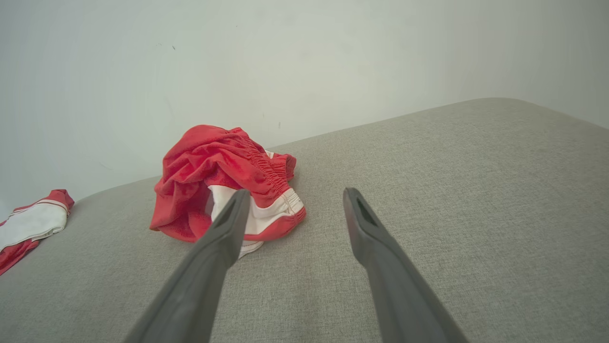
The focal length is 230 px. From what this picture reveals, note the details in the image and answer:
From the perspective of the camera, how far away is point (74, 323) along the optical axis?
233 mm

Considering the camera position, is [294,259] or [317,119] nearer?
[294,259]

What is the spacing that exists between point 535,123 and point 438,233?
0.860 ft

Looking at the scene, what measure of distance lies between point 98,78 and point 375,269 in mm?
851

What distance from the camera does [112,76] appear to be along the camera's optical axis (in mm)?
599

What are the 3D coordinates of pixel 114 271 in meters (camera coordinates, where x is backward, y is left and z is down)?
(-0.280, 0.239, 0.101)

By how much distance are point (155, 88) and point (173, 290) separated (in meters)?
0.727

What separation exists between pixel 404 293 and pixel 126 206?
1.653 feet

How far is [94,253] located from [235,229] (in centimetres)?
36.6

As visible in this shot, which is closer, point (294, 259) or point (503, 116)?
point (294, 259)

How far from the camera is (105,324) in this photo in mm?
224

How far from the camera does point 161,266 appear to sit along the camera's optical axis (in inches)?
10.53

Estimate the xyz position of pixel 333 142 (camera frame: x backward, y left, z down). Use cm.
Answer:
(-42.5, -4.9, -8.7)

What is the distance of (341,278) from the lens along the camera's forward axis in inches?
7.88

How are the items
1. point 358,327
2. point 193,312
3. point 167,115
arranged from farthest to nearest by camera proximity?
point 167,115
point 358,327
point 193,312

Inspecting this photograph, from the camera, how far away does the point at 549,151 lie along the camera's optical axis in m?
0.254

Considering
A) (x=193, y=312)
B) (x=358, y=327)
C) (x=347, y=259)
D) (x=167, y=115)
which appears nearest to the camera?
(x=193, y=312)

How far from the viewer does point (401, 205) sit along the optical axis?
0.802 feet

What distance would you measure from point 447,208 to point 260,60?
0.547 metres

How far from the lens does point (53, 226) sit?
1.358 feet

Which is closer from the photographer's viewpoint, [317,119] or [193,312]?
[193,312]

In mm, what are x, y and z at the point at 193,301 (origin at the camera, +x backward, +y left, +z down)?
(-62, 31, 30)

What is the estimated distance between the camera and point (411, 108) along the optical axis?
613 millimetres
